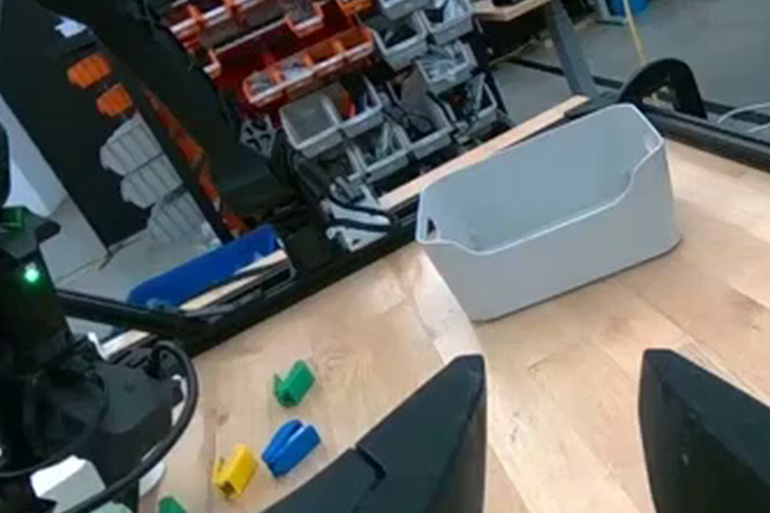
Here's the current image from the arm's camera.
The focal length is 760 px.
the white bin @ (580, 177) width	17.9 cm
